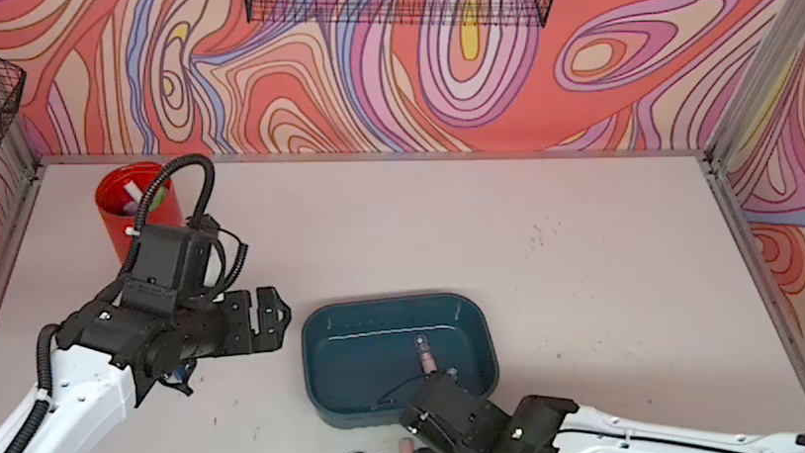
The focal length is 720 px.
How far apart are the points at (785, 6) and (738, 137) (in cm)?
23.7
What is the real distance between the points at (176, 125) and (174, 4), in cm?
22.5
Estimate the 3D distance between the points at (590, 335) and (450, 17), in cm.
50.8
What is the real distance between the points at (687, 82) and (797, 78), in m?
0.151
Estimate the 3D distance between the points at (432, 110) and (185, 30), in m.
0.416
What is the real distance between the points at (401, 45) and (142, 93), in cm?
41.9
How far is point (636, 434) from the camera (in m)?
0.548
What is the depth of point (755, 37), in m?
1.092
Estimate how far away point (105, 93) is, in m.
1.167
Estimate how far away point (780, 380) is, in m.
0.979
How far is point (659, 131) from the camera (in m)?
1.249
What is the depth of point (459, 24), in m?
1.086
